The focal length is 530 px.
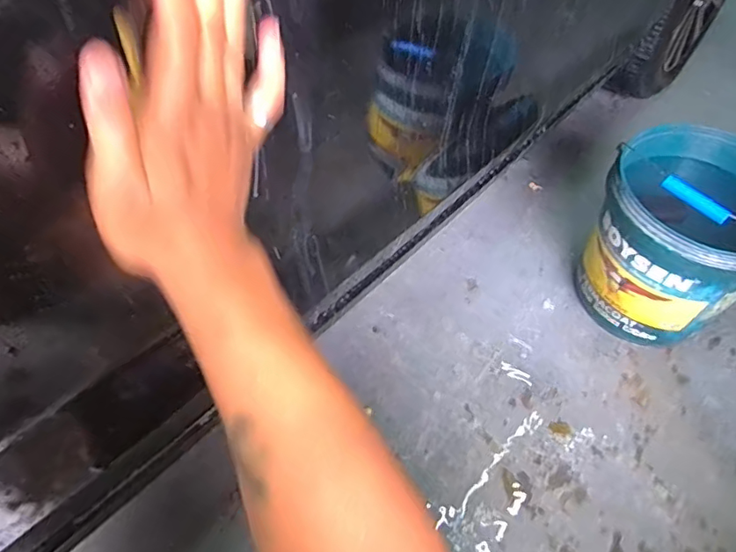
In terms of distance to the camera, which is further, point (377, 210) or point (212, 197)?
point (377, 210)

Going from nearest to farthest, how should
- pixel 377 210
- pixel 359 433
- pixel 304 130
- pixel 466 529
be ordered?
pixel 359 433
pixel 304 130
pixel 377 210
pixel 466 529

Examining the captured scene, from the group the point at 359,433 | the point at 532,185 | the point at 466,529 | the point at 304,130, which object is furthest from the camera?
the point at 532,185

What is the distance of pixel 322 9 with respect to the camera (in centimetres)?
34.9

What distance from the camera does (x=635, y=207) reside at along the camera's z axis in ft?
2.750

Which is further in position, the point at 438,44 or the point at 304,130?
the point at 438,44

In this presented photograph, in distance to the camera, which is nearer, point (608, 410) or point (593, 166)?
point (608, 410)

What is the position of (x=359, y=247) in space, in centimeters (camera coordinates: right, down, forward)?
(-1.0, -3.3, 60.1)

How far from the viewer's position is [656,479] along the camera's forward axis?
89.2 cm

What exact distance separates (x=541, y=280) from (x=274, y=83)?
917 millimetres

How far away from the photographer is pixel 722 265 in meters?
0.793

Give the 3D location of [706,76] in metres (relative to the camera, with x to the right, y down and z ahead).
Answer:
(1.128, -0.664, 1.701)

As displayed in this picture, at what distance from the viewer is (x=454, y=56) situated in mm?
523

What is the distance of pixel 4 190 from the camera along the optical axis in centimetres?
26.8

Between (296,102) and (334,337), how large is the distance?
0.702 metres

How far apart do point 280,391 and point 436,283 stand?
865 mm

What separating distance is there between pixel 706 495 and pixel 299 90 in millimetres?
926

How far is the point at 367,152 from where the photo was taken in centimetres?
51.0

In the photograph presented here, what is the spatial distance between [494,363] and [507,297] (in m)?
0.157

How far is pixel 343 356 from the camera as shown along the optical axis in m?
1.022

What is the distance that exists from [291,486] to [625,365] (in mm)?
903

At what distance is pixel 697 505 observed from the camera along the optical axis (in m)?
0.870

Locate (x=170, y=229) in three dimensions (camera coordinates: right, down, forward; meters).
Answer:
(-0.103, -0.025, 0.278)
